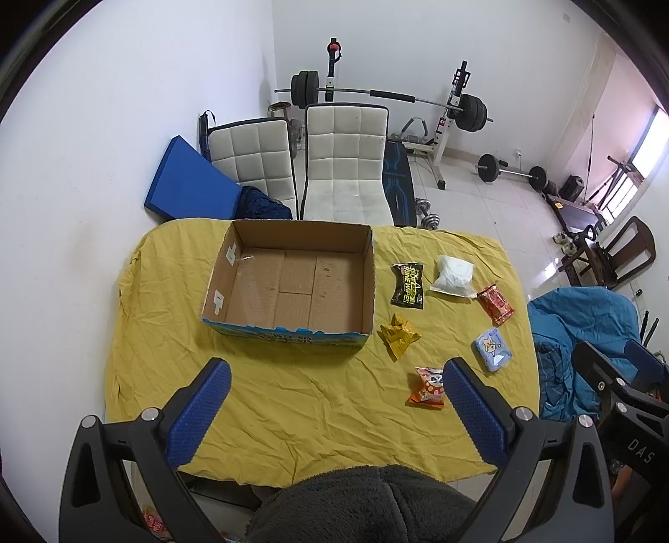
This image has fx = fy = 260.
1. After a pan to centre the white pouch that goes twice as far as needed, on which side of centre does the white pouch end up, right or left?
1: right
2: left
2: left
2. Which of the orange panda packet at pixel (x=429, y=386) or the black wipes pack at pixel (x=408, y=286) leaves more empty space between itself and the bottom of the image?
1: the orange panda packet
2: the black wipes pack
2: the black wipes pack
